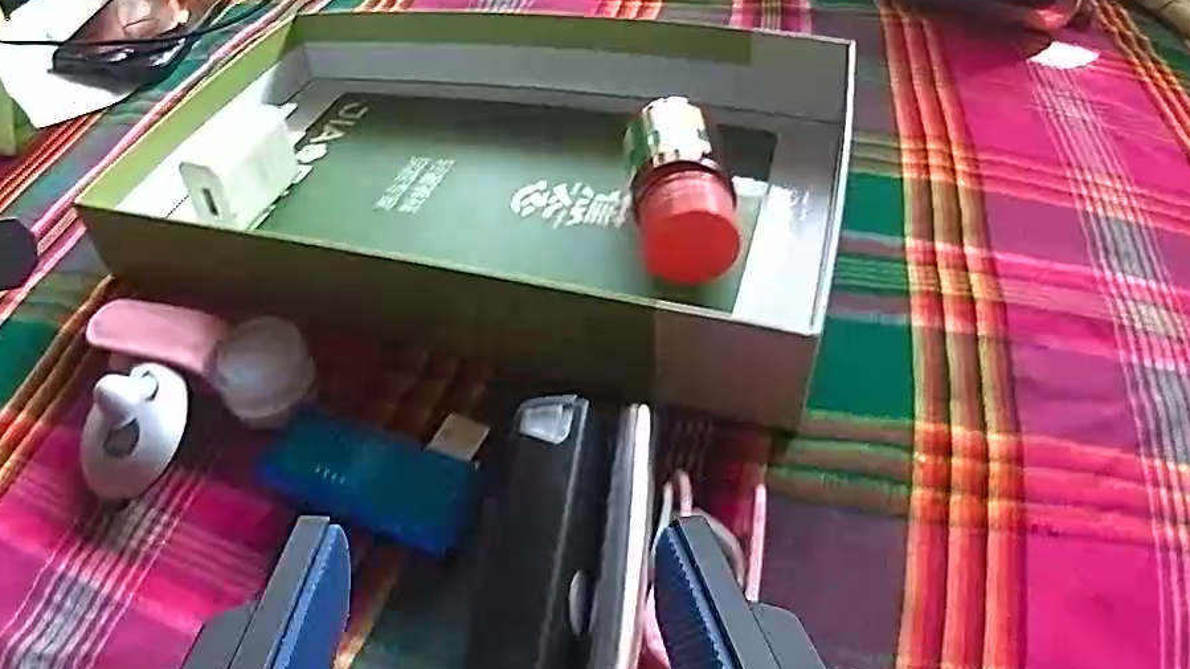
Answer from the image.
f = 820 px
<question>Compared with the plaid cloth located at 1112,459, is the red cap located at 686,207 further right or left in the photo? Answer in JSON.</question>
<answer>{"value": "left"}</answer>
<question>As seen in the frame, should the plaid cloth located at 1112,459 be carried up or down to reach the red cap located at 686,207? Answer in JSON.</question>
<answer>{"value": "up"}</answer>
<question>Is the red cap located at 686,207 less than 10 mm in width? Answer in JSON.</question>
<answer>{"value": false}</answer>
